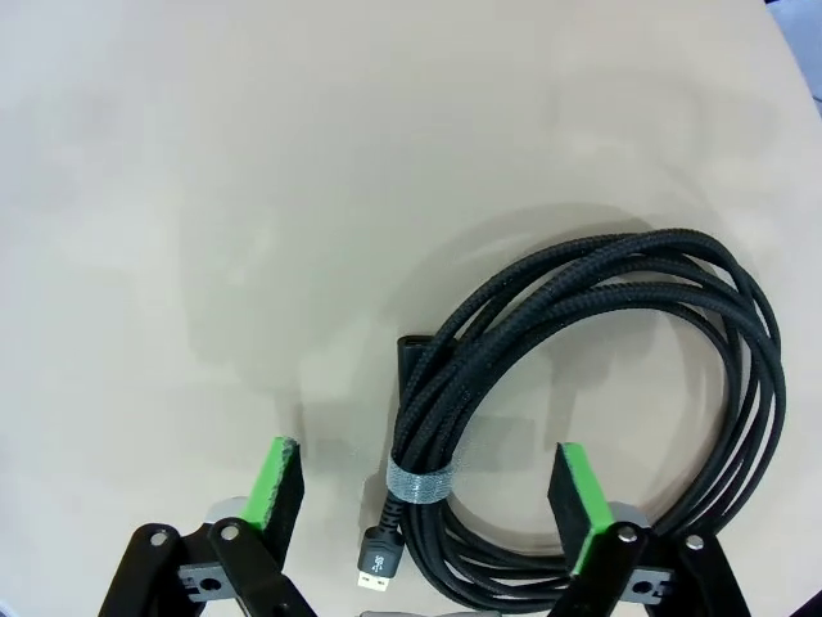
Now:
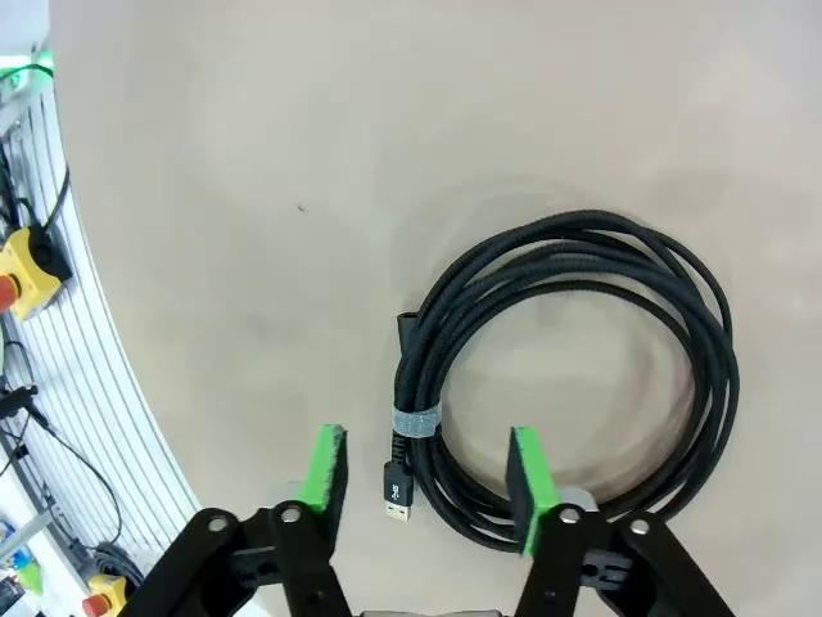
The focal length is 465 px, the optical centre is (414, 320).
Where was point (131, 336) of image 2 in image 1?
out of view
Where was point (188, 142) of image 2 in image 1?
out of view
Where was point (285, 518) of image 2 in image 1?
on the gripper
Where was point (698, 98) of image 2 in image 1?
out of view
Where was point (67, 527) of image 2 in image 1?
out of view
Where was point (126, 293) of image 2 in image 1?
out of view
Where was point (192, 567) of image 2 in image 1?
on the gripper
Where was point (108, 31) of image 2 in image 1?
out of view
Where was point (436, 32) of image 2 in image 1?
out of view
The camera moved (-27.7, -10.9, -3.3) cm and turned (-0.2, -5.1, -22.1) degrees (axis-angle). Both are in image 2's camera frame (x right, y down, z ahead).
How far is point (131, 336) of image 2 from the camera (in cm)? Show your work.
Match in image 1: out of view, so can't triangulate
Depth by eye ≈ 23.3 cm
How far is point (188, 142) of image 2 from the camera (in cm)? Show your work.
Match in image 1: out of view, so can't triangulate
Depth by eye ≈ 19.2 cm
